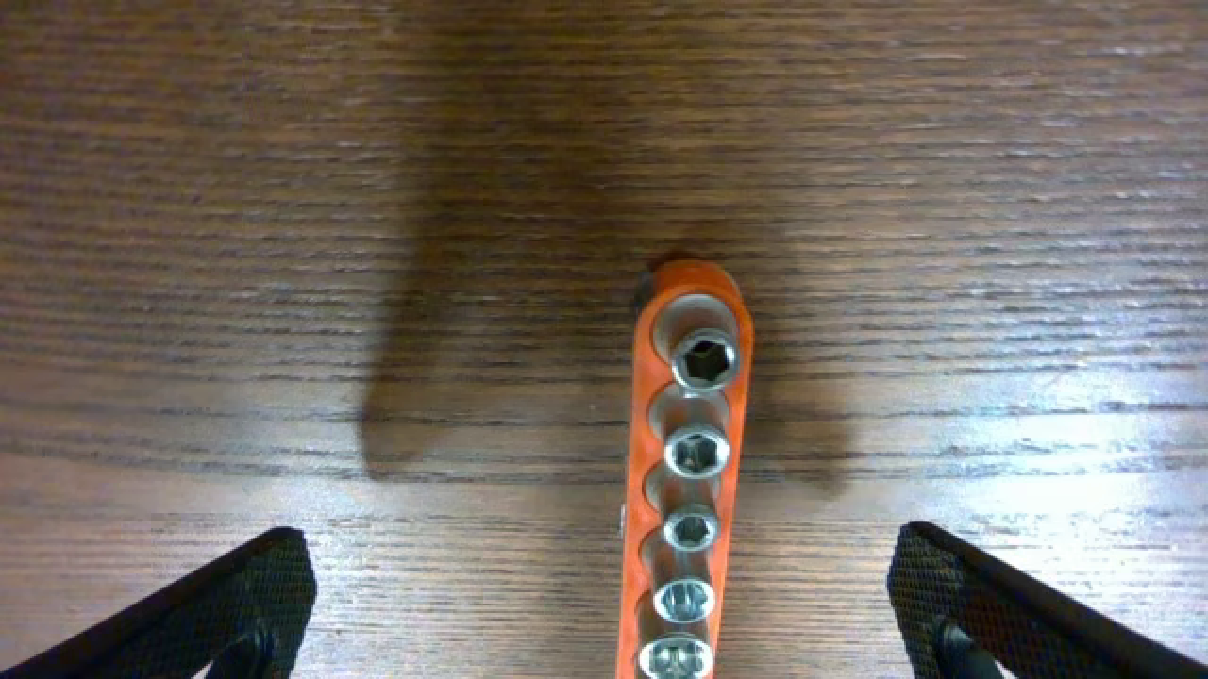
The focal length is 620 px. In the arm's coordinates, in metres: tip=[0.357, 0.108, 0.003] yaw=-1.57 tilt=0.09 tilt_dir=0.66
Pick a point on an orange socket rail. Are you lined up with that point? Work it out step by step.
Orange socket rail: pixel (693, 338)
Going straight down, the gripper lands at: (604, 505)
Gap right in the image ≈ 0.011 m
Gap up in the image ≈ 0.040 m
Image right, in the arm's axes = (cos(yaw), sin(yaw)) = (cos(-1.57), sin(-1.57)) = (0.001, -1.000)
Image up, in the arm's axes = (-sin(yaw), cos(yaw)) = (1.000, 0.001)
Move = gap right · image right + gap up · image up = 0.011 · (0.001, -1.000) + 0.040 · (1.000, 0.001) = (0.040, -0.011) m
New position = tip + move = (0.357, 0.108) + (0.040, -0.011) = (0.397, 0.097) m
Distance to move = √(0.040² + (-0.011)²) = 0.041 m
Lined up (within 0.02 m)? 0.041 ≥ 0.02, so no
